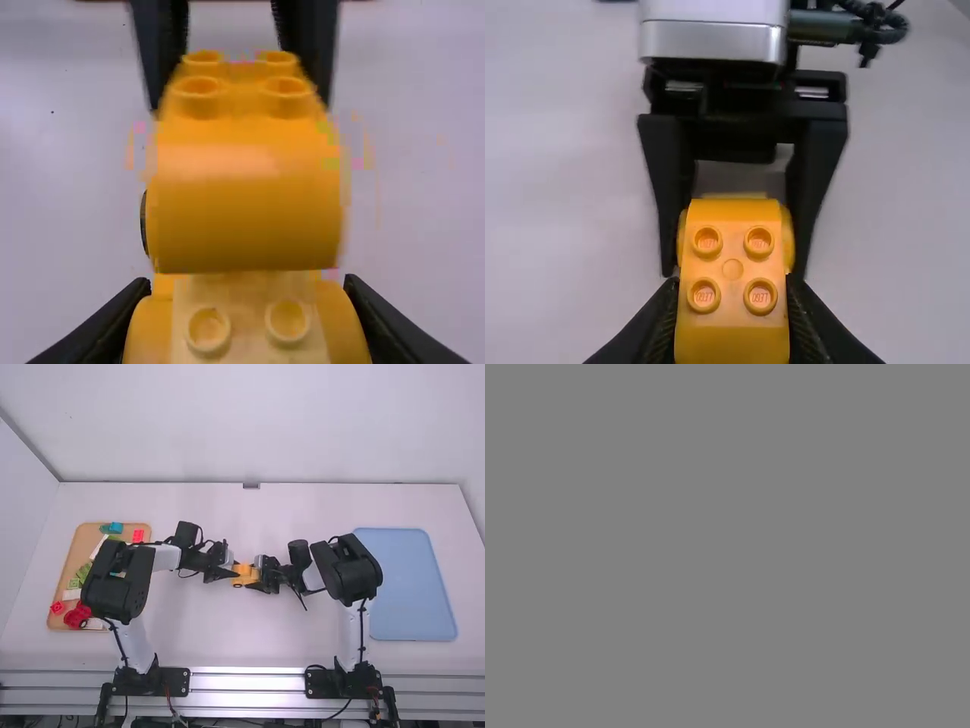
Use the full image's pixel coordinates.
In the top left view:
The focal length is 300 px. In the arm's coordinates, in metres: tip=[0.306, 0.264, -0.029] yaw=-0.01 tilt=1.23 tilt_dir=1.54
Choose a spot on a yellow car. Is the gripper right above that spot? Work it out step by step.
Yellow car: pixel (250, 291)
Going straight down, the gripper lands at: (245, 294)
Gap right in the picture ≈ 0.000 m
Gap up in the picture ≈ -0.013 m
Picture right, in the arm's axes = (cos(yaw), sin(yaw)) = (cos(-0.01), sin(-0.01)) = (1.000, -0.010)
Picture up, in the arm's axes = (-sin(yaw), cos(yaw)) = (0.010, 1.000)
Move = gap right · picture right + gap up · picture up = 0.000 · (1.000, -0.010) + (-0.013) · (0.010, 1.000) = (0.000, -0.013) m
Target = tip + move = (0.306, 0.264) + (0.000, -0.013) = (0.306, 0.251) m
Length of the move = √(0.000² + (-0.013)²) = 0.013 m
Lined up (within 0.02 m)? 0.013 < 0.02, so yes
